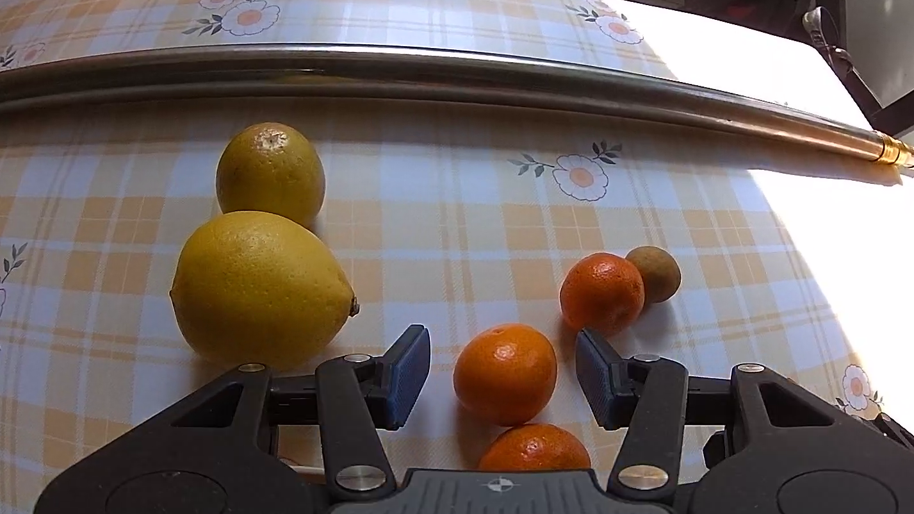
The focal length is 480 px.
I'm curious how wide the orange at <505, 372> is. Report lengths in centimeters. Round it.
about 4 centimeters
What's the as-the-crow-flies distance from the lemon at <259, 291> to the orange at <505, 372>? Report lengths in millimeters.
about 83 millimeters
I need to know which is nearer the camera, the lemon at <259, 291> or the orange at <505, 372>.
the lemon
